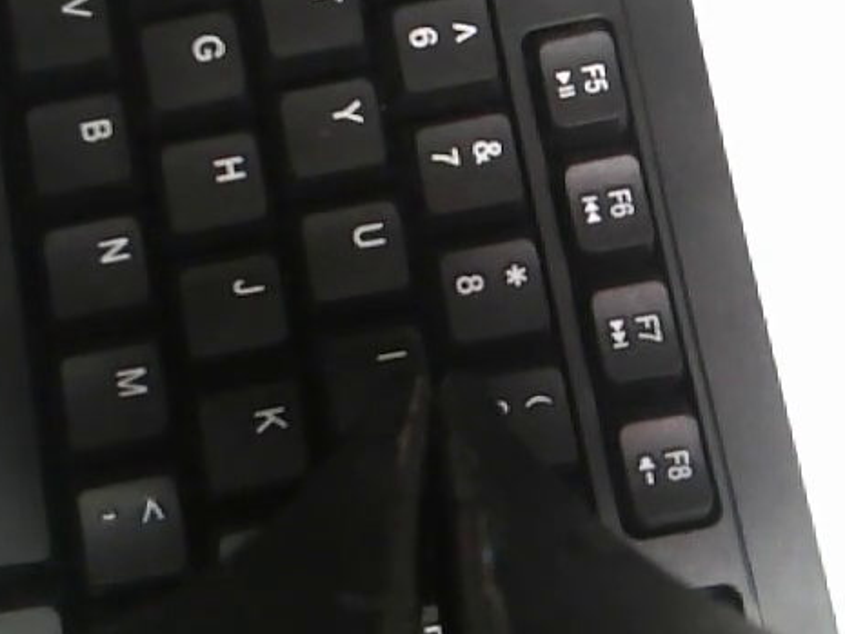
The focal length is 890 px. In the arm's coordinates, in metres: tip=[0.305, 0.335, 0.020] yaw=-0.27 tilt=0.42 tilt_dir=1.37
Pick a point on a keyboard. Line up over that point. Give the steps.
Keyboard: pixel (304, 138)
Spot straight below the gripper: (432, 476)
Offset right in the picture ≈ -0.021 m
Offset up in the picture ≈ 0.048 m
Picture right, in the arm's axes = (cos(yaw), sin(yaw)) = (cos(-0.27), sin(-0.27)) = (0.964, -0.267)
Picture up, in the arm's axes = (-sin(yaw), cos(yaw)) = (0.267, 0.964)
Move = offset right · picture right + offset up · picture up = -0.021 · (0.964, -0.267) + 0.048 · (0.267, 0.964) = (-0.007, 0.052) m
Target = tip + move = (0.305, 0.335) + (-0.007, 0.052) = (0.298, 0.387) m
Length of the move = √((-0.007)² + 0.052²) = 0.052 m
Already lined up (within 0.02 m)? 0.052 ≥ 0.02, so no
